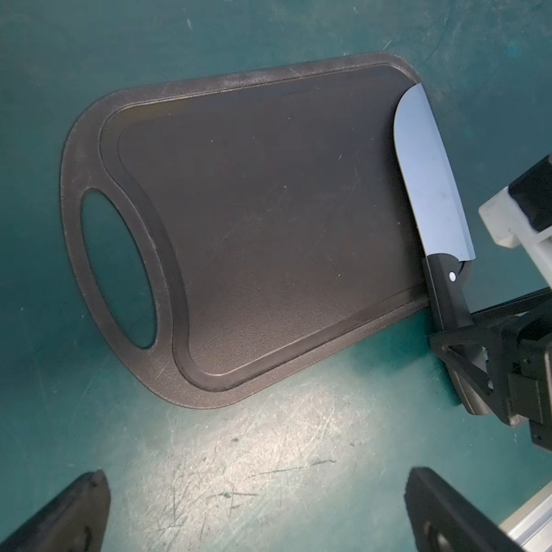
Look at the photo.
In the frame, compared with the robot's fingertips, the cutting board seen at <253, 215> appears higher.
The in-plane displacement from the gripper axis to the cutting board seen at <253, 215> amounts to 0.2 in to the left and 1.3 in up.
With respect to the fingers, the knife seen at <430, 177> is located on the right.
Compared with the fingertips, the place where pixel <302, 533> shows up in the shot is lower.
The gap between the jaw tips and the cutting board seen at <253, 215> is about 6.3 in.
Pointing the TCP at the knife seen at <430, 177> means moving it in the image up.
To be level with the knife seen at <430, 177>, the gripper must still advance 8.2 in.
